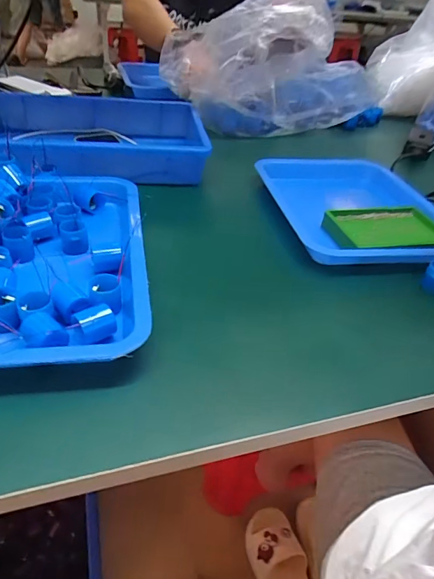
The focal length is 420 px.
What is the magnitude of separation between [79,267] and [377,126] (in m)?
0.915

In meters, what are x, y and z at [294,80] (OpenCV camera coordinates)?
(0.172, -0.472, 0.954)

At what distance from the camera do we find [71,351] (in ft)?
1.028

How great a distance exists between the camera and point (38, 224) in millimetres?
467

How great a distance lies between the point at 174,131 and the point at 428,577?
764 millimetres

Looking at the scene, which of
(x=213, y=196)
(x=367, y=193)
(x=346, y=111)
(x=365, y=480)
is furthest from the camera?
(x=346, y=111)

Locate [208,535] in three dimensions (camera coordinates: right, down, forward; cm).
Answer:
(-2.0, 54.8, 93.0)

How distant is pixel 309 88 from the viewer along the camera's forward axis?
0.990 meters

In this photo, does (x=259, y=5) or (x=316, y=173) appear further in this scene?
(x=259, y=5)

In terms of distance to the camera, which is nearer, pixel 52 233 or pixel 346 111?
pixel 52 233

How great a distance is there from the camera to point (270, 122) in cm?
89.4

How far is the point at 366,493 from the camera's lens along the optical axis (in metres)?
0.431

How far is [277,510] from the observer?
0.964m

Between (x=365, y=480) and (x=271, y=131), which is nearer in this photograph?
(x=365, y=480)

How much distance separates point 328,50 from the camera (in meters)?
0.937

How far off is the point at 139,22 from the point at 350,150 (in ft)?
2.045

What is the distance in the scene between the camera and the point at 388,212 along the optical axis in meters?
0.598

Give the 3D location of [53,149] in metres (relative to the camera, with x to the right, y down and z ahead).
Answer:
(-0.228, -0.194, 0.570)

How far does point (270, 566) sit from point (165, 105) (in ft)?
3.150

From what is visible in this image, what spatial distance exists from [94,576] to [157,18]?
1.227 meters

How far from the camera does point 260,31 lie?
0.854 metres

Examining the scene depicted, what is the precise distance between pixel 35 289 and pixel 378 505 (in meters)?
0.375

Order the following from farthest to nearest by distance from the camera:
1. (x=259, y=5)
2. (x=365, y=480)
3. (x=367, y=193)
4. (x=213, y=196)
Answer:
(x=259, y=5)
(x=367, y=193)
(x=213, y=196)
(x=365, y=480)
